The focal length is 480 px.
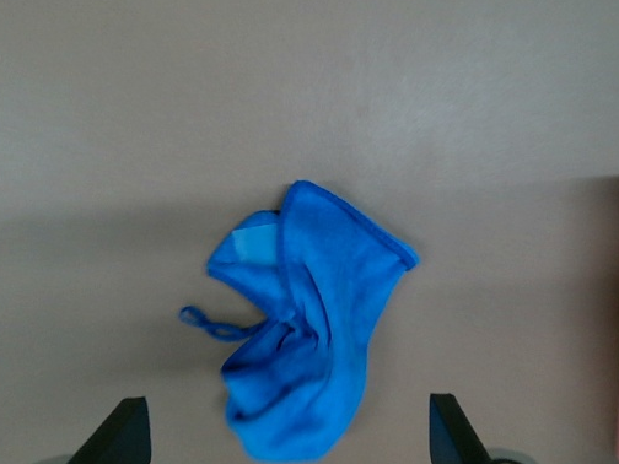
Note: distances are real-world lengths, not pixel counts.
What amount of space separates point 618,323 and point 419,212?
0.542 ft

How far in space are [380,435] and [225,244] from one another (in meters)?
0.175

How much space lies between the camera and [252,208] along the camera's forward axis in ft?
1.032

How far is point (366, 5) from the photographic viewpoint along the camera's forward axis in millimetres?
297

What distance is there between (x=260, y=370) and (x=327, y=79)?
19.1 cm

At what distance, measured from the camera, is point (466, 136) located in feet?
1.014

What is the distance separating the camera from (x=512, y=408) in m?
0.336

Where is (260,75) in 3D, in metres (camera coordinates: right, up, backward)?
(-0.031, 0.100, -0.303)

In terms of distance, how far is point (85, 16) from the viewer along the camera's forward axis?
0.297 m

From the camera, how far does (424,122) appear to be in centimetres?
30.8

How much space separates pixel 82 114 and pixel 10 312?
0.467 feet

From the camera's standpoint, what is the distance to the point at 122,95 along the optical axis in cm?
30.4

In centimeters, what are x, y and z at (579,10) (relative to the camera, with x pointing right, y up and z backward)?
(17.3, 14.2, -29.8)

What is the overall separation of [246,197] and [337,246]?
0.068 m

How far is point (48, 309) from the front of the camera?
0.323m

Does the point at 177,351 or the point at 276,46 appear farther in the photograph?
the point at 177,351

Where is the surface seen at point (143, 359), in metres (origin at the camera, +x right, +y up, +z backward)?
(-0.114, -0.087, -0.328)

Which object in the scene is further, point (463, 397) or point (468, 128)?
point (463, 397)

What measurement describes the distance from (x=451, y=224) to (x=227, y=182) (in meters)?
0.151

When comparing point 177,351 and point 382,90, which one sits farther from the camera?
point 177,351

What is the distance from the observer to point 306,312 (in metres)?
0.299
